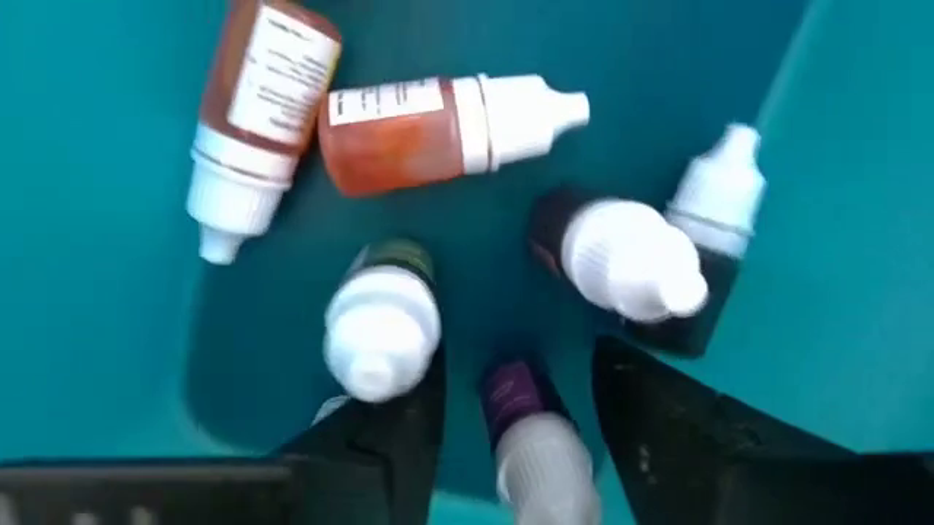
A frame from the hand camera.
- In which direction, leftward or rightward from the camera, would a sideways sweep of the white cap near (383, 324) bring it into contact with the purple-bodied bottle near (529, 429)?
- Rightward
- Reading the photo row by row from the bottom, which of the purple-bodied bottle near (529, 429) or the white cap near (383, 324) would you reach first?
- The purple-bodied bottle
- If you removed whichever of the purple-bodied bottle near (529, 429) or the white cap near (383, 324) is further right in the image, which would remain?
- The white cap
